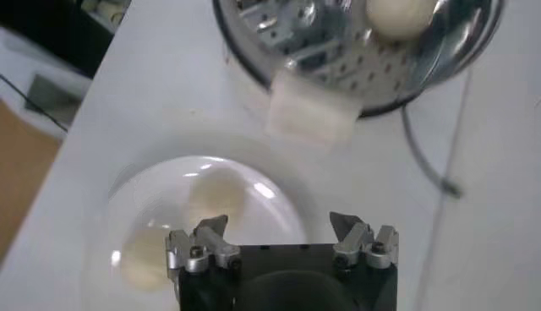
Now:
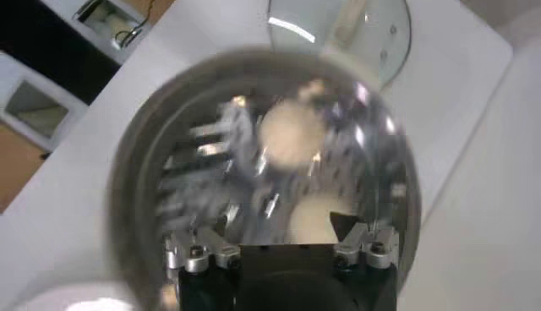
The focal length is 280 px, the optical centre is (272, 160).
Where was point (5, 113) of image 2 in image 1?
[23, 109]
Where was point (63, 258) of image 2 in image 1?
[143, 149]
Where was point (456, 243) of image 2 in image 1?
[510, 69]
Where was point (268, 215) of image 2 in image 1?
[347, 6]
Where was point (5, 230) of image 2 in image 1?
[82, 132]
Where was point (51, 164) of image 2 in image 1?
[108, 63]
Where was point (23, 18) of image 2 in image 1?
out of view
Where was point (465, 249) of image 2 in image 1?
[521, 73]
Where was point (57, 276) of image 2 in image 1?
[142, 167]
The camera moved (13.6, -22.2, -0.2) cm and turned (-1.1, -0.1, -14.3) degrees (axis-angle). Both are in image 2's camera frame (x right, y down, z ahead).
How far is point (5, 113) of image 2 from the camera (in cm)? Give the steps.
Same point in image 1: (23, 109)
Lens distortion: small
With the camera's turn undone = (23, 109) rotated by (1.1, 0.1, 14.3) degrees = (43, 43)
Parallax in y = 43 - 113 = -70 px
Pixels from centre = 43 - 160 = -117 px
Depth = (focal length * move down - pixels from centre * move ahead) / parallax = (280 * (-22.2) - (-117) * (-0.2)) / (-70) = (-6216 - 23.4) / (-70) = -6239.4 / (-70) = 89.1 cm
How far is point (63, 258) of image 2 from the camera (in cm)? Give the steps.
Same point in image 1: (143, 149)
Lens distortion: small
With the camera's turn undone = (143, 149) rotated by (1.1, 0.1, 14.3) degrees = (151, 112)
Parallax in y = 112 - 258 = -146 px
Pixels from centre = 112 - 160 = -48 px
Depth = (focal length * move down - pixels from centre * move ahead) / parallax = (280 * (-22.2) - (-48) * (-0.2)) / (-146) = (-6216 - 9.6) / (-146) = -6225.6 / (-146) = 42.6 cm
